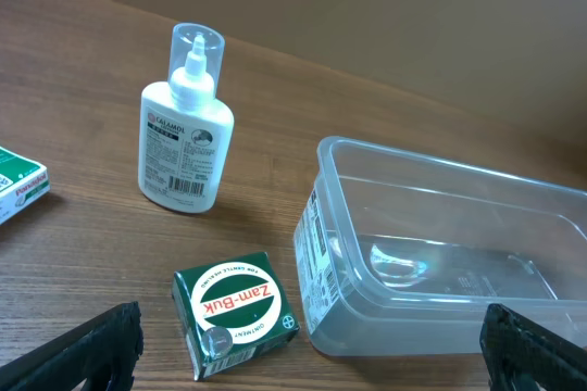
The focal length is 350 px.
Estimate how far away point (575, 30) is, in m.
0.60
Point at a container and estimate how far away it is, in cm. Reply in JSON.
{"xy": [435, 237], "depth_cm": 36.1}
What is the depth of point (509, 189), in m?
0.32
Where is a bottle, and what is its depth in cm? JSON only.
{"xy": [186, 123], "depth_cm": 22.6}
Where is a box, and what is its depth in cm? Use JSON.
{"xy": [237, 316], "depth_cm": 21.2}
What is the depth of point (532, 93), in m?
0.68
